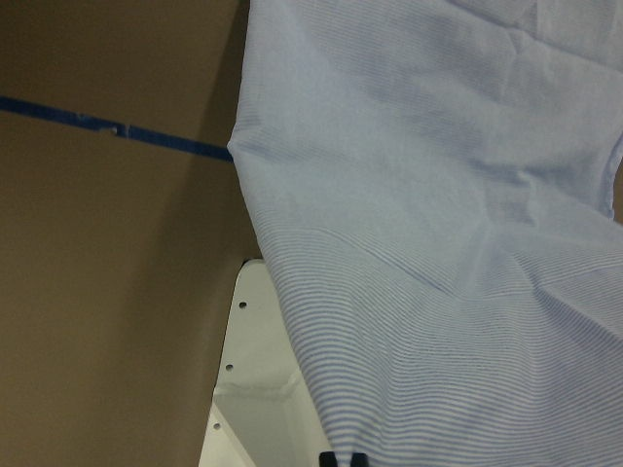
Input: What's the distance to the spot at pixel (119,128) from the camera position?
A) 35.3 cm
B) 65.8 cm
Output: A
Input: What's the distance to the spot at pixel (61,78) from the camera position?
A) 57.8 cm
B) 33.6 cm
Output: B
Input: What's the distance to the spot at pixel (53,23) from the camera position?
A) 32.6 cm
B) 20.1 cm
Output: A
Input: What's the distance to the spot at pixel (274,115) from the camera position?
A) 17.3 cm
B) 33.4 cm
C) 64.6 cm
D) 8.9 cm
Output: B
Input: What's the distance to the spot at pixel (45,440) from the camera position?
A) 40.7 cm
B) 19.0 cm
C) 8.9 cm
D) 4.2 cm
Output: A
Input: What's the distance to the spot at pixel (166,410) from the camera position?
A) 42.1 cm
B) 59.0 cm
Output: A
